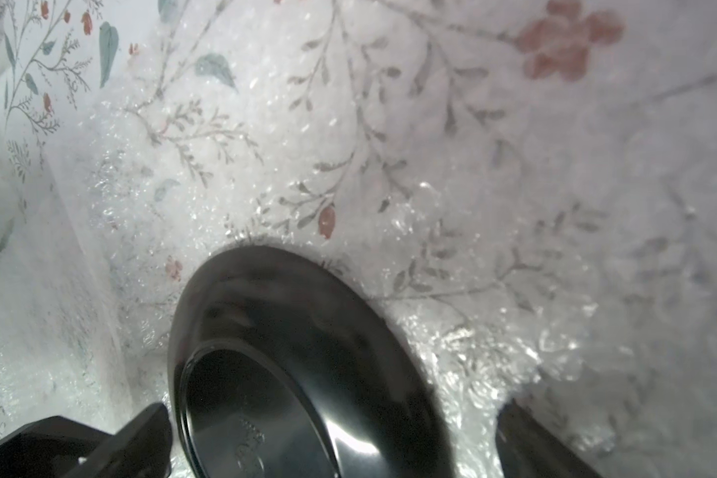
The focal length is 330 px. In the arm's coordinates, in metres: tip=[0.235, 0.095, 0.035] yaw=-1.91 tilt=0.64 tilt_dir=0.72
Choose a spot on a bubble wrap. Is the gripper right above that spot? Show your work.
Bubble wrap: at (518, 129)
Where the gripper would land: (358, 401)
Offset right in the image ≈ 0.037 m
Offset up in the image ≈ 0.078 m
Image right, in the arm's axes = (cos(yaw), sin(yaw)) = (cos(-1.91), sin(-1.91)) = (-0.333, -0.943)
Image up, in the arm's axes = (-sin(yaw), cos(yaw)) = (0.943, -0.333)
Move = offset right · image right + offset up · image up = 0.037 · (-0.333, -0.943) + 0.078 · (0.943, -0.333) = (0.061, -0.061) m
New position = tip + move = (0.235, 0.095) + (0.061, -0.061) = (0.296, 0.034) m
Distance to move = √(0.061² + (-0.061)²) = 0.086 m
Lined up (within 0.02 m)? 0.086 ≥ 0.02, so no
